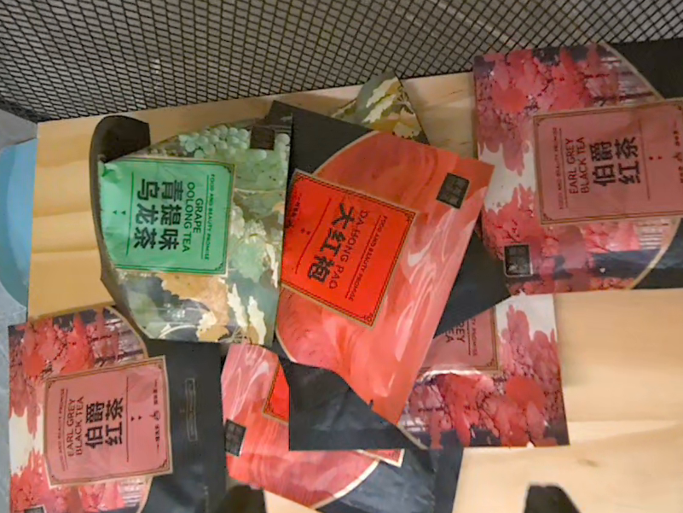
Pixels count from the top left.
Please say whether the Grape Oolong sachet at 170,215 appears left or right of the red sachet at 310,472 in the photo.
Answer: Left
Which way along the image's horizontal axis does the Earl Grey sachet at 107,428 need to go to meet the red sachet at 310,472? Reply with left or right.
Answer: Right
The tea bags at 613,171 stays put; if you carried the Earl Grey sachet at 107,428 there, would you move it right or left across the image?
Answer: Right
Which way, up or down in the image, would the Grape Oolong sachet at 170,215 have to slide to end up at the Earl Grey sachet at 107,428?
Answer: Down
